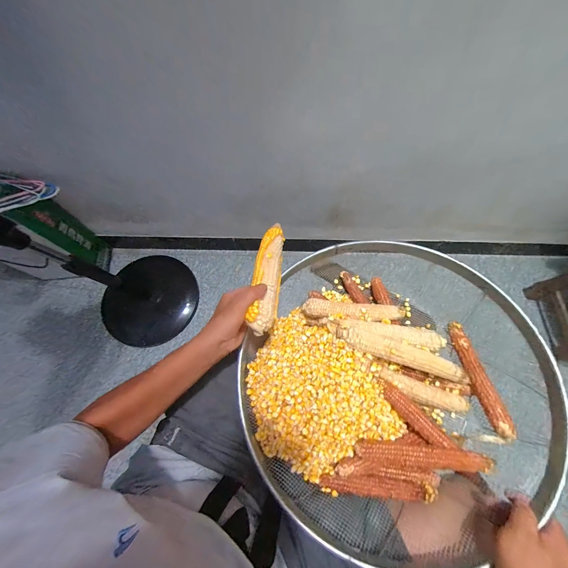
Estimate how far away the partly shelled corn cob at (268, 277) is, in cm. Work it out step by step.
Endpoints: (277, 224), (257, 336)
Physical size ≈ 20.4 cm
Apparent size = √((277 - 257)² + (336 - 224)²) = 114 px
Focal length ≈ 250 px
Depth = focal length · physical size / apparent size = 250 · 20.4 / 114 = 44.7 cm
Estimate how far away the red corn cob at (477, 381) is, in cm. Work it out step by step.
Endpoints: (448, 324), (511, 441)
Physical size ≈ 24.1 cm
Apparent size = √((511 - 448)² + (441 - 324)²) = 133 px
Depth = focal length · physical size / apparent size = 250 · 24.1 / 133 = 45.3 cm
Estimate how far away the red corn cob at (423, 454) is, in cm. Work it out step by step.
Endpoints: (355, 446), (492, 466)
Physical size ≈ 21.9 cm
Apparent size = √((492 - 355)² + (466 - 446)²) = 138 px
Depth = focal length · physical size / apparent size = 250 · 21.9 / 138 = 39.7 cm
